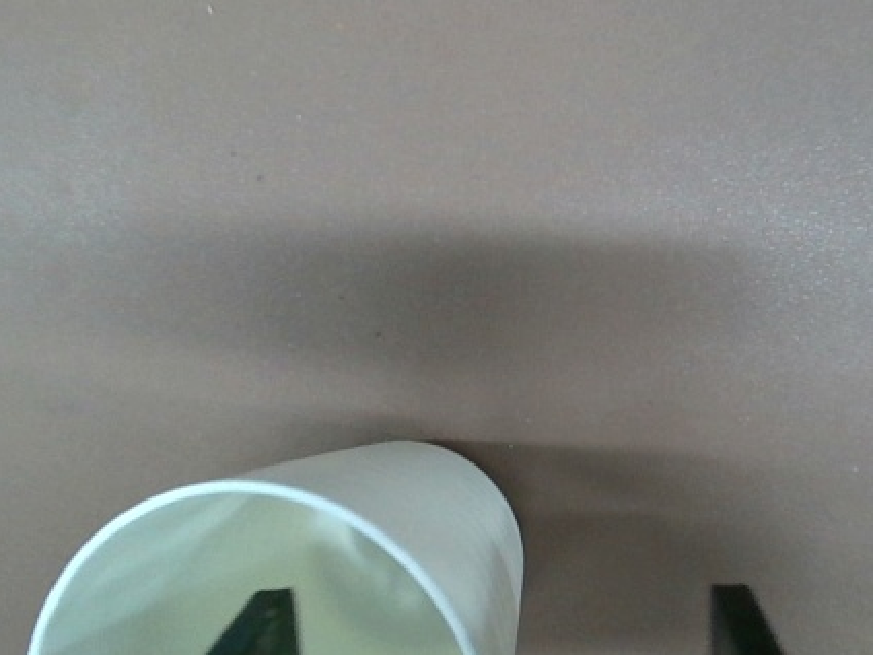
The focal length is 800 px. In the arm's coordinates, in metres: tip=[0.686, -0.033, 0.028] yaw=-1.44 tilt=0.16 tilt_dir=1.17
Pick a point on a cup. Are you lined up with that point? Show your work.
Cup: at (394, 538)
Going straight down, the gripper lands at: (507, 599)
Gap right in the image ≈ -0.007 m
Gap up in the image ≈ 0.028 m
Image right, in the arm's axes = (cos(yaw), sin(yaw)) = (cos(-1.44), sin(-1.44)) = (0.130, -0.991)
Image up, in the arm's axes = (-sin(yaw), cos(yaw)) = (0.991, 0.130)
Move = gap right × image right + gap up × image up = -0.007 × (0.130, -0.991) + 0.028 × (0.991, 0.130) = (0.027, 0.011) m
New position = tip + move = (0.686, -0.033) + (0.027, 0.011) = (0.713, -0.022) m
Distance to move = √(0.027² + 0.011²) = 0.029 m
Lined up (within 0.02 m)? 0.029 ≥ 0.02, so no
